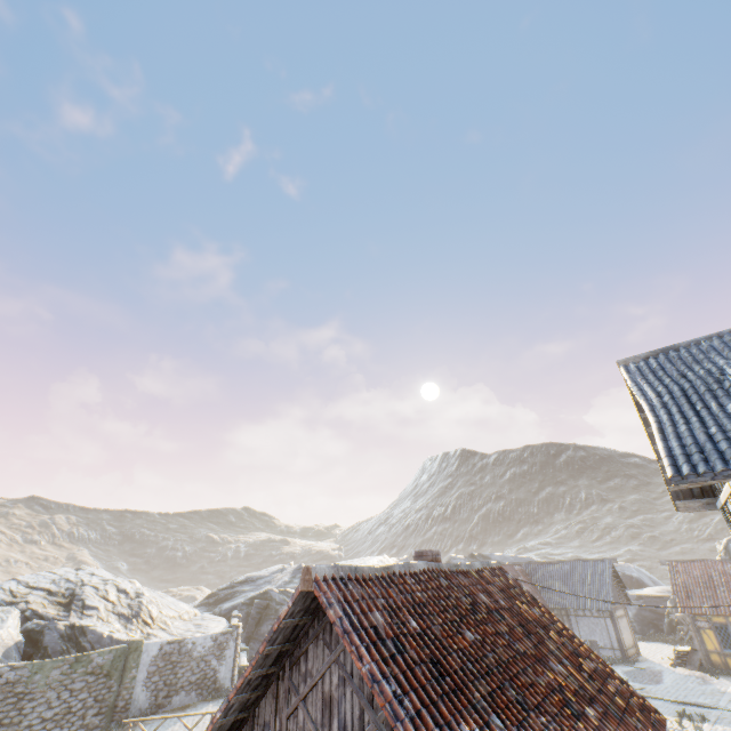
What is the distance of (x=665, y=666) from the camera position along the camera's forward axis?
2308cm

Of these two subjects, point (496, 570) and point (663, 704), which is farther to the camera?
point (663, 704)

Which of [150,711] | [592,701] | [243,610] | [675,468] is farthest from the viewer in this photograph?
[243,610]

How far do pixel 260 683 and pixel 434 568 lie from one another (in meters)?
3.91

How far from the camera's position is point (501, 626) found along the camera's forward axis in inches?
291

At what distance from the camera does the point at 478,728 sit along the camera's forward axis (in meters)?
4.61

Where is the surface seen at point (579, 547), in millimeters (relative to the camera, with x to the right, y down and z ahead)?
(45593, 38785, 77812)

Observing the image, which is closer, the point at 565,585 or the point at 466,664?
the point at 466,664

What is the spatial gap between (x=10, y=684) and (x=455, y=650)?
790 inches

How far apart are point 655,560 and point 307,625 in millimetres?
81083

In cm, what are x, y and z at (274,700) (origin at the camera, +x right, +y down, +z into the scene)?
(-144, 530, 578)

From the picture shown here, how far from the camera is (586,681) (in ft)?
23.9

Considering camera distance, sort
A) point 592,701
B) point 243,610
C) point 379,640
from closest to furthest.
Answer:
point 379,640
point 592,701
point 243,610

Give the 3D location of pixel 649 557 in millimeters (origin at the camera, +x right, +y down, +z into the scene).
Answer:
(49336, 33453, 63531)

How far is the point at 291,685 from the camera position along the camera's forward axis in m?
5.69

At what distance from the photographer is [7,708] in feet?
47.7

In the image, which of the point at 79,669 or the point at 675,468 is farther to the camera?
the point at 79,669

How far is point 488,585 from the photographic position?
8977 millimetres

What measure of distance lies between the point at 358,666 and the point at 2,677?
19.8 metres

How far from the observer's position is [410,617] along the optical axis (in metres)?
5.86

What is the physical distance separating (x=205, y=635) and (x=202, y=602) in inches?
876

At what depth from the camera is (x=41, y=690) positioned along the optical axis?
50.5 feet

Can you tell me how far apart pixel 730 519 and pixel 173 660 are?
24.7m
